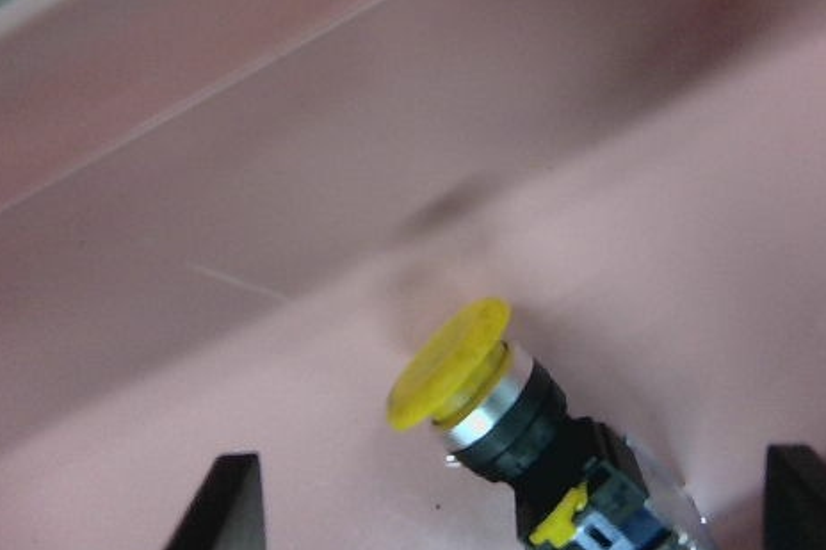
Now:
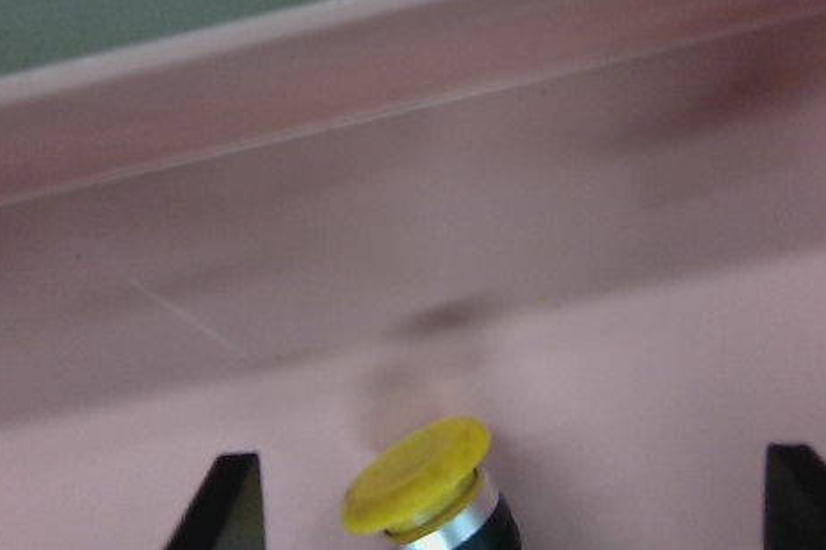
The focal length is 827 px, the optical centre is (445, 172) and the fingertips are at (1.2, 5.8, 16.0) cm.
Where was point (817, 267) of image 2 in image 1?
[803, 62]
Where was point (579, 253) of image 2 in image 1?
[557, 112]
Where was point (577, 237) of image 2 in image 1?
[551, 97]
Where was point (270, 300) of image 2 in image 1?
[274, 237]
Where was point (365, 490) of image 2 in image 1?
[403, 388]
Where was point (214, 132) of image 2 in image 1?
[163, 86]
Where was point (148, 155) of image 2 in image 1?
[114, 127]
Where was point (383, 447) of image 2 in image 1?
[417, 346]
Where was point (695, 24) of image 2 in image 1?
out of view
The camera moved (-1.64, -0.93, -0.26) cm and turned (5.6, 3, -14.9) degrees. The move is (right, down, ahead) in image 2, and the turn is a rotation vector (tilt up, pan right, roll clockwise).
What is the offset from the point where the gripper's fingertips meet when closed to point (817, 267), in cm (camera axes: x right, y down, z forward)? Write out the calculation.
Match in image 1: (803, 62)
Lens distortion: small
Without the rotation = (803, 62) rotated by (-5.6, -3, 14.9) degrees = (758, 232)
Shift in x = 758 − 817 = -59 px
Pixels from centre = 758 − 445 = 313 px
Depth = (focal length × move right − pixels from centre × move ahead) / shift = (827 × (-1.64) − 313 × (-0.26)) / (-59) = (-1356.28 − (-81.38)) / (-59) = -1274.9 / (-59) = 21.6 cm
Right of the camera = (x − centre x) × depth / focal length = (817 − 445) × 21.6 / 827 = 9.7 cm
Down from the camera = (y − centre y) × depth / focal length = (267 − 172) × 21.6 / 827 = 2.5 cm
From the fingertips = (right, down, depth) − fingertips = (9.7, 2.5, 21.6) − (1.2, 5.8, 16.0) = (8.5, -3.3, 5.6) cm
Between the fingers? no
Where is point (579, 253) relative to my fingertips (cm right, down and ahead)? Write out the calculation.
Match in image 1: (557, 112)
Lens distortion: small
Without the rotation = (557, 112) rotated by (-5.6, -3, 14.9) degrees = (515, 217)
Shift in x = 515 − 579 = -64 px
Pixels from centre = 515 − 445 = 70 px
Depth = (focal length × move right − pixels from centre × move ahead) / shift = (827 × (-1.64) − 70 × (-0.26)) / (-64) = (-1356.28 − (-18.2)) / (-64) = -1338.08 / (-64) = 20.9 cm
Right of the camera = (x − centre x) × depth / focal length = (579 − 445) × 20.9 / 827 = 3.4 cm
Down from the camera = (y − centre y) × depth / focal length = (253 − 172) × 20.9 / 827 = 2.0 cm
From the fingertips = (right, down, depth) − fingertips = (3.4, 2.0, 20.9) − (1.2, 5.8, 16.0) = (2.2, -3.8, 4.9) cm
Between the fingers? no
